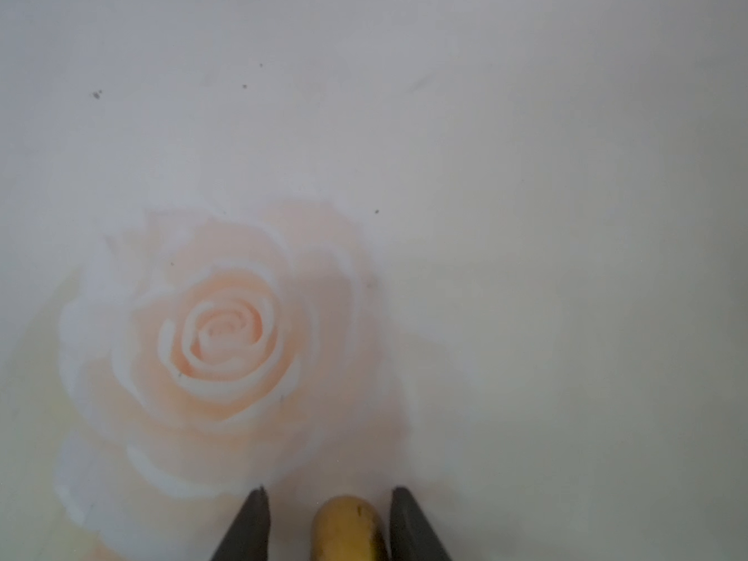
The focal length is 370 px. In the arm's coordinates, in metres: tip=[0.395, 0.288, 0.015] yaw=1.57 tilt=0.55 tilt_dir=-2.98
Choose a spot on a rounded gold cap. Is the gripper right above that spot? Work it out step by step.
Rounded gold cap: pixel (347, 548)
Where the gripper would land: (330, 504)
Gap right in the picture ≈ 0.005 m
Gap up in the picture ≈ -0.004 m
Picture right, in the arm's axes = (cos(yaw), sin(yaw)) = (cos(1.57), sin(1.57)) = (0.001, 1.000)
Picture up, in the arm's axes = (-sin(yaw), cos(yaw)) = (-1.000, 0.001)
Move = gap right · picture right + gap up · picture up = 0.005 · (0.001, 1.000) + (-0.004) · (-1.000, 0.001) = (0.004, 0.005) m
Target = tip + move = (0.395, 0.288) + (0.004, 0.005) = (0.399, 0.293) m
Distance to move = √(0.004² + 0.005²) = 0.006 m
Lined up (within 0.02 m)? 0.006 < 0.02, so yes
